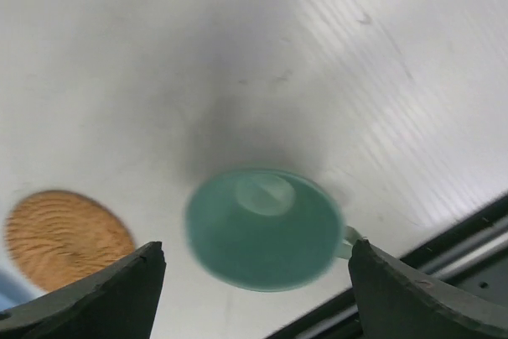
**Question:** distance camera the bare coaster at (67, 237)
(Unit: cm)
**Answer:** Approx. 29.3 cm

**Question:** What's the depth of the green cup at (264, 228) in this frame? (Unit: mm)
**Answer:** Approx. 266 mm

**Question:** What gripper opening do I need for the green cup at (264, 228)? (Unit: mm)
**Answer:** Approx. 89 mm

